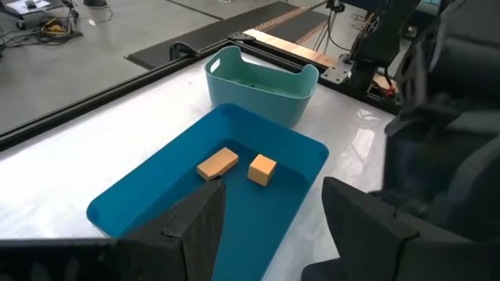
In order to align with the tan block at (223,160), should the arm translate left or right? left
What is the depth gap between the gripper fingertips and the tan block at (223,160), along the approach direction only, in cm? Just the number. 25.9
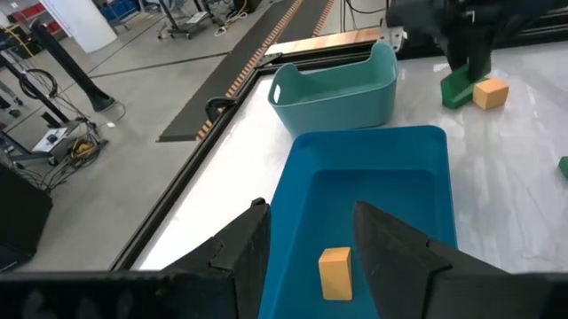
In order to align with the green block at (456,85), should the arm translate left or right? right
What is the depth gap between the gripper fingertips and the green block at (456,85), along the approach direction only, in cm? Just the number. 26.4
